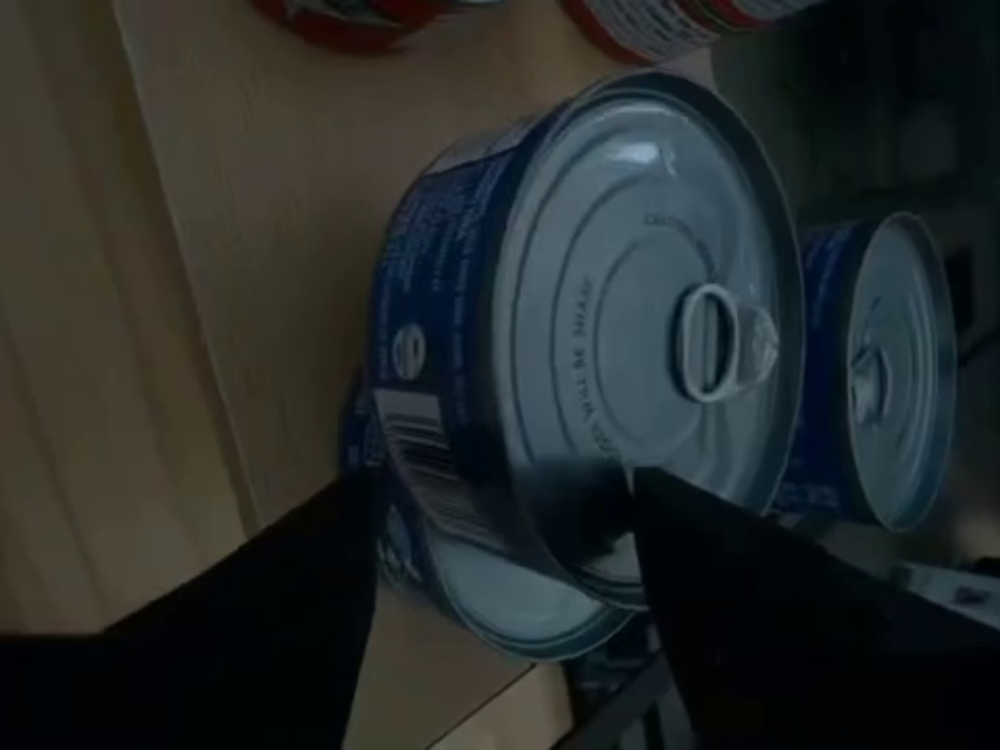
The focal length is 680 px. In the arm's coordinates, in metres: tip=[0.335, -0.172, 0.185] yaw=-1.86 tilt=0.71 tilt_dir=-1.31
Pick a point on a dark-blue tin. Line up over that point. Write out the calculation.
Dark-blue tin: pixel (605, 355)
Where the gripper would land: (505, 493)
Error right in the image ≈ 0.009 m
Error up in the image ≈ 0.022 m
Image right, in the arm's axes = (cos(yaw), sin(yaw)) = (cos(-1.86), sin(-1.86)) = (-0.285, -0.958)
Image up, in the arm's axes = (-sin(yaw), cos(yaw)) = (0.958, -0.285)
Move = error right × image right + error up × image up = 0.009 × (-0.285, -0.958) + 0.022 × (0.958, -0.285) = (0.019, -0.015) m
New position = tip + move = (0.335, -0.172) + (0.019, -0.015) = (0.354, -0.187) m
Length of the move = √(0.019² + (-0.015)²) = 0.024 m
Lined up already (within 0.02 m)? 0.024 ≥ 0.02, so no
